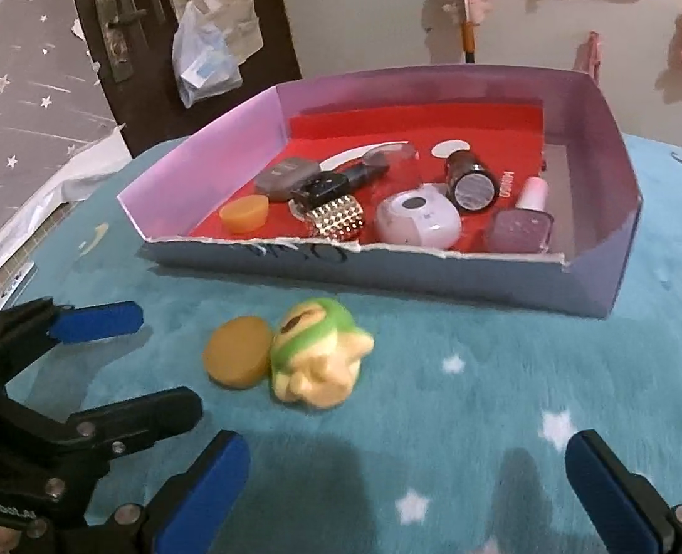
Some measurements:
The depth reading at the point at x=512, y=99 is 11.2 inches.
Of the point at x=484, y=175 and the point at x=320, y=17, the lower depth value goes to the point at x=484, y=175.
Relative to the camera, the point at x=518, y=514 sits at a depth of 4.0 inches.
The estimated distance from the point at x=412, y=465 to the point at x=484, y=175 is 6.4 inches.
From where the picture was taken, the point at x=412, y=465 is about 5.0 inches away.
